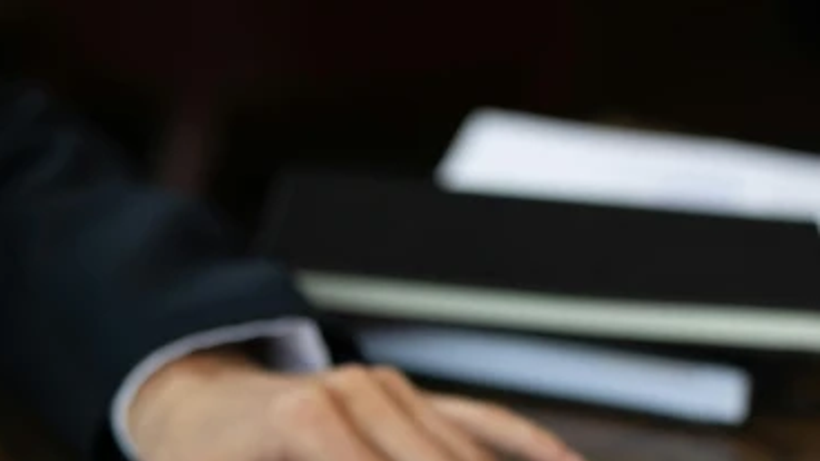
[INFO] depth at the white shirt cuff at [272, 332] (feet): 4
